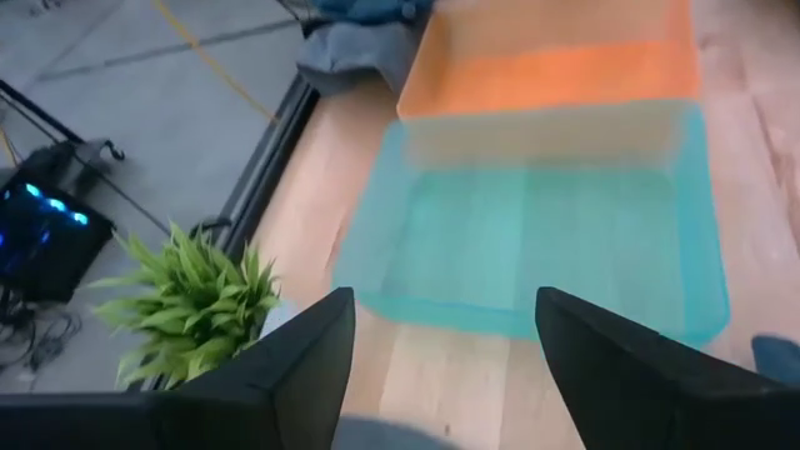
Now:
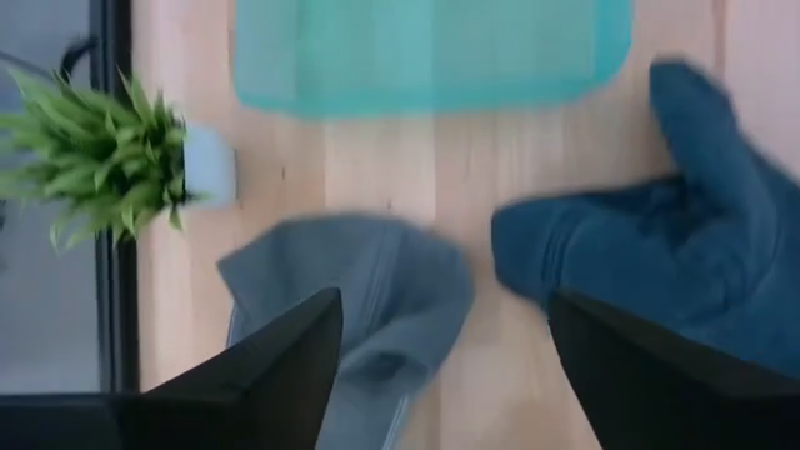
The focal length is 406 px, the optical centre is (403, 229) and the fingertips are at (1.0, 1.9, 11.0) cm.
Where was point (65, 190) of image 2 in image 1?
[157, 325]
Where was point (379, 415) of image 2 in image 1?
out of view
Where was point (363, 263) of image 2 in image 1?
out of view
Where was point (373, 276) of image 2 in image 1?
out of view
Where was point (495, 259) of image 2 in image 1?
out of view
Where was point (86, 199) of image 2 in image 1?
[168, 339]
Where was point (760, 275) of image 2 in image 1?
out of view
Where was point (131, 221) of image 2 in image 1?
[195, 370]
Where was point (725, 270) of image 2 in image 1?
out of view
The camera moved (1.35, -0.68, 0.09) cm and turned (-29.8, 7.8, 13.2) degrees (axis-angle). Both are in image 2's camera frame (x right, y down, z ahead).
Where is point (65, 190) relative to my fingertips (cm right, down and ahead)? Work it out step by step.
Match in image 1: (157, 325)
Lens distortion: small, but the parallax is too slight for a reliable depth
Depth by eye ≈ 23.0 cm
Right of the camera ≈ -19.4 cm
Down from the camera ≈ -2.2 cm
From the fingertips = (right, down, depth) - fingertips = (-19.4, -2.2, 23.0) - (1.0, 1.9, 11.0) = (-20.4, -4.1, 12.0) cm
Is that point where the fingertips would close? no
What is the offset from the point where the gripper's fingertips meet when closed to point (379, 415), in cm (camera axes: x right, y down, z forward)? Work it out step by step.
Match in image 1: out of view, so can't triangulate
Depth by eye ≈ 31.4 cm
Right of the camera = (x - centre x) * depth / focal length = (379 - 403) * 31.4 / 406 = -1.9 cm
Down from the camera = (y - centre y) * depth / focal length = (415 - 229) * 31.4 / 406 = 14.4 cm
From the fingertips = (right, down, depth) - fingertips = (-1.9, 14.4, 31.4) - (1.0, 1.9, 11.0) = (-2.9, 12.5, 20.4) cm
Is that point where the fingertips would close? no
